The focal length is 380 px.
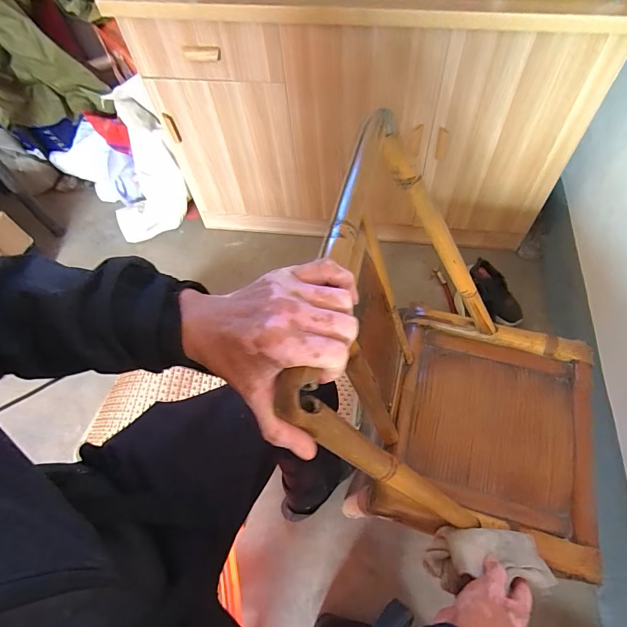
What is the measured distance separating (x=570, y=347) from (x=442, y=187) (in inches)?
27.34

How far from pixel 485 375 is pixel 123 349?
62.1 centimetres

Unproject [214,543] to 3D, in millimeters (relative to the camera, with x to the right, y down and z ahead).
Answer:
(-128, 303, 487)

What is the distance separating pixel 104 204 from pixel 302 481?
58.52 inches

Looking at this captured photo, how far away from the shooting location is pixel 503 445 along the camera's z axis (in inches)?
24.78

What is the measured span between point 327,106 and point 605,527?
127.5 centimetres

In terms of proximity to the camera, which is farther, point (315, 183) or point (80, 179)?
point (80, 179)

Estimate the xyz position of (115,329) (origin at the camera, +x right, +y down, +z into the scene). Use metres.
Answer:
(-0.158, 0.015, 0.318)

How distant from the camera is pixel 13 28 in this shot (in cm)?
130.6

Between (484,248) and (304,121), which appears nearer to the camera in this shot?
(304,121)

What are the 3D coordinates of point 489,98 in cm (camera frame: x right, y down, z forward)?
(44.5, -53.3, 98.3)

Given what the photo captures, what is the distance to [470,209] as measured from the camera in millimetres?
1270

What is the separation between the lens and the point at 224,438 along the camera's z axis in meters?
0.552

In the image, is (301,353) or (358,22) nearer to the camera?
(301,353)

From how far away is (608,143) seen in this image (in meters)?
1.017

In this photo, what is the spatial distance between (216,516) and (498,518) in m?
0.424

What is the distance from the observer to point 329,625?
0.775 metres

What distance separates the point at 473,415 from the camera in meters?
0.663

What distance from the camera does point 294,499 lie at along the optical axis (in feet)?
2.875

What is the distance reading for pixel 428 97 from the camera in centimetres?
101.0

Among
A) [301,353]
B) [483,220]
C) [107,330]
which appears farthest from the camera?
[483,220]

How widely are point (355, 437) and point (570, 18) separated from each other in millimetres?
996

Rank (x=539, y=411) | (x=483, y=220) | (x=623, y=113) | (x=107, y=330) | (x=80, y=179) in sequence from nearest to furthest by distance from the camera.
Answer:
(x=107, y=330)
(x=539, y=411)
(x=623, y=113)
(x=483, y=220)
(x=80, y=179)
